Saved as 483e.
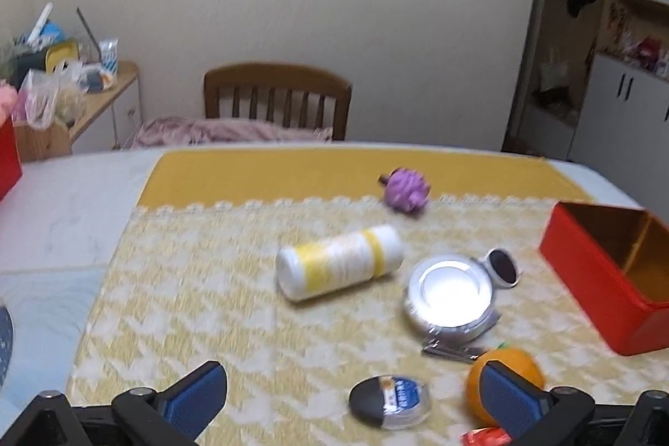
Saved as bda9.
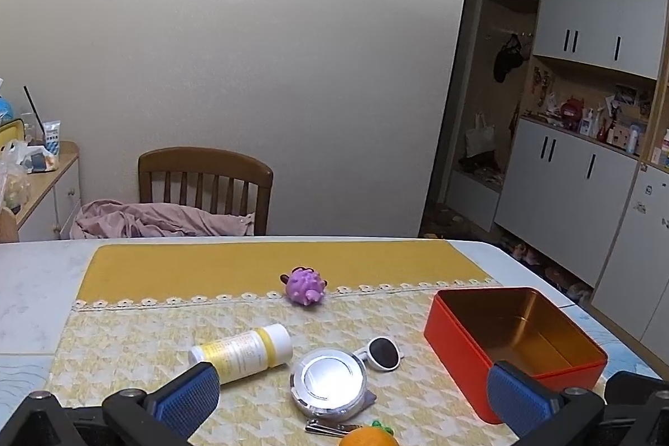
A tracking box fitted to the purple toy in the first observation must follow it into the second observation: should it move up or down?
Down
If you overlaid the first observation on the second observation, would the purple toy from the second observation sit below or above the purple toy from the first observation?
Below
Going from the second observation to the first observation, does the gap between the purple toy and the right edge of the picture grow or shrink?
Shrink
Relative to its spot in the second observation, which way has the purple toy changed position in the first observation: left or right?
Right
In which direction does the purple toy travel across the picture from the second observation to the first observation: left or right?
Right
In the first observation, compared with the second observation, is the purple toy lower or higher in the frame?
Higher
